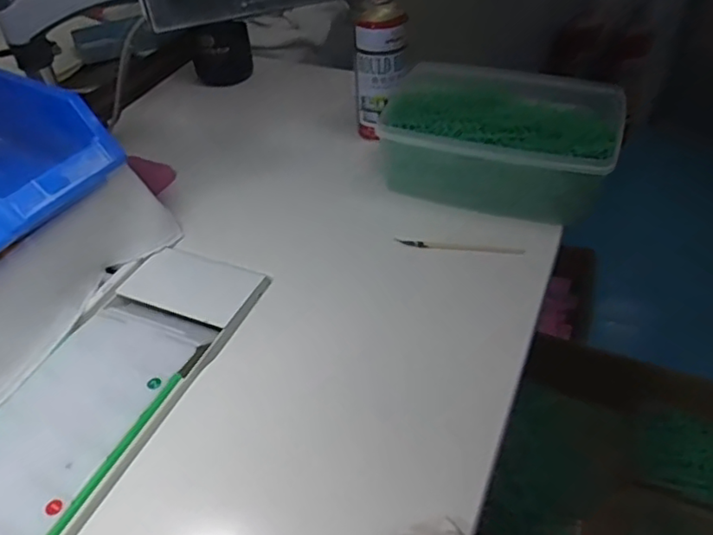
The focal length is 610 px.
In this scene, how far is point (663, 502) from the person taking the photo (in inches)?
26.35

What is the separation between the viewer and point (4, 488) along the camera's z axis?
44.2 cm

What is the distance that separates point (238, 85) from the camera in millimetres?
977

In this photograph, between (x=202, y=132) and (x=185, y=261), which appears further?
(x=202, y=132)

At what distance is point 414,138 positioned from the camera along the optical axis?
2.070ft

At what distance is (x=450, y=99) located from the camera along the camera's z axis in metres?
0.72

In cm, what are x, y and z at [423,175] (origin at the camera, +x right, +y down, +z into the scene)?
(7.4, -10.1, 66.8)

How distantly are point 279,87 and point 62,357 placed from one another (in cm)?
58.3

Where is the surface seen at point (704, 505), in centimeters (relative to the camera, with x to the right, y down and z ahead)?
(37.8, 25.8, 66.0)

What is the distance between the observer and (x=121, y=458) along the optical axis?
0.47 metres

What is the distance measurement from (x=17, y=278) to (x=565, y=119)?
0.56m

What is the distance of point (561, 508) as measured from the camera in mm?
676

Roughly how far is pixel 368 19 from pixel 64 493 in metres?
0.58

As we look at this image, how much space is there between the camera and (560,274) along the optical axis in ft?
4.68

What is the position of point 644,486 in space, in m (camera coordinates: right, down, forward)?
(0.323, 0.245, 0.683)

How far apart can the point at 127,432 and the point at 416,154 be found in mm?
388

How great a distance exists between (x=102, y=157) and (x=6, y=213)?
9.4 cm

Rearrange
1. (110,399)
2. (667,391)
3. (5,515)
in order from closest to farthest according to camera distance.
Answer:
1. (5,515)
2. (110,399)
3. (667,391)

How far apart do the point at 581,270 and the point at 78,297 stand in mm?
1127

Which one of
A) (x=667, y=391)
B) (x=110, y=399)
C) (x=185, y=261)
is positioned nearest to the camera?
(x=110, y=399)

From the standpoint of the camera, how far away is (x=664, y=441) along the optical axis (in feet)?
2.35

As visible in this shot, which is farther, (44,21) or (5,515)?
(44,21)

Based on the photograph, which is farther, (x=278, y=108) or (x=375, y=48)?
(x=278, y=108)
